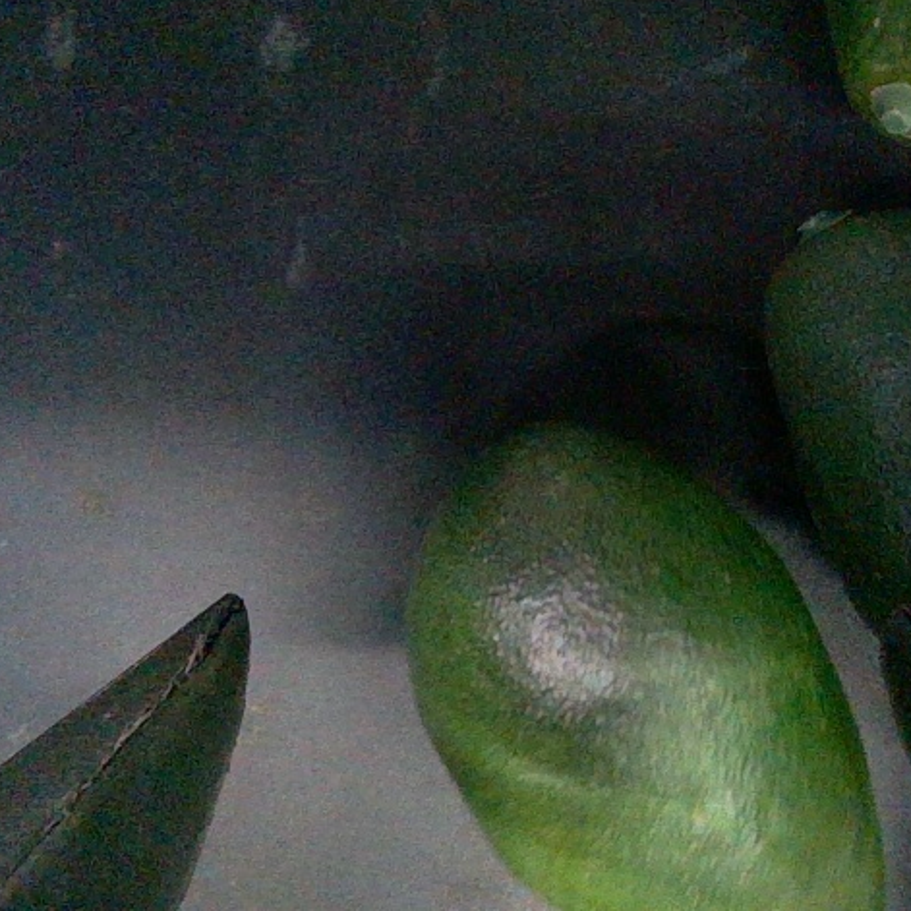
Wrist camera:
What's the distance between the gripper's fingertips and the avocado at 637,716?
17 mm.
